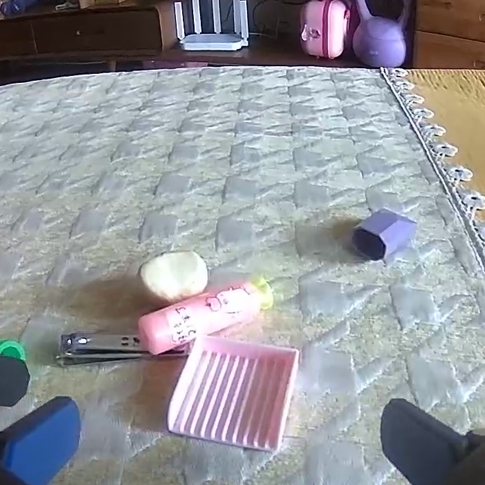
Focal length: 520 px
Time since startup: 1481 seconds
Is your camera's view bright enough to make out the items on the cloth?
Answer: Yes, it's well lit.
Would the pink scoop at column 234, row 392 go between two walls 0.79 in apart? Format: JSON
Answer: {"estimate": false}
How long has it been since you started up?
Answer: It has been 1481 seconds since I started up.
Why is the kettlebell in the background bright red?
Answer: It isn't red; it's purple.
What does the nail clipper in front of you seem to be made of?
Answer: It seems to be made of shiny metal.
